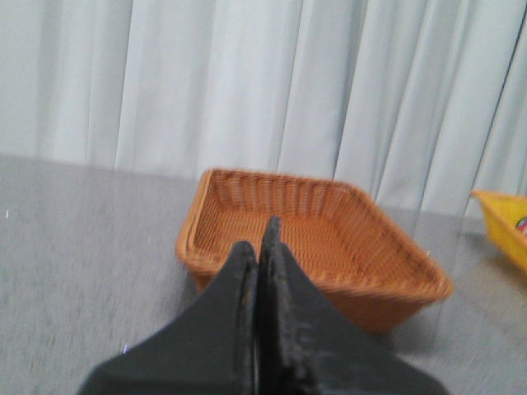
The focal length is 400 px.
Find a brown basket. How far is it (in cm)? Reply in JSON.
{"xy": [332, 251], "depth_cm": 51.6}
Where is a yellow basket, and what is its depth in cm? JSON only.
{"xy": [500, 230], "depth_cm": 58.5}
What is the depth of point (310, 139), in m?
0.792
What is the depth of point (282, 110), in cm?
77.3
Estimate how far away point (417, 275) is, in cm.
38.8
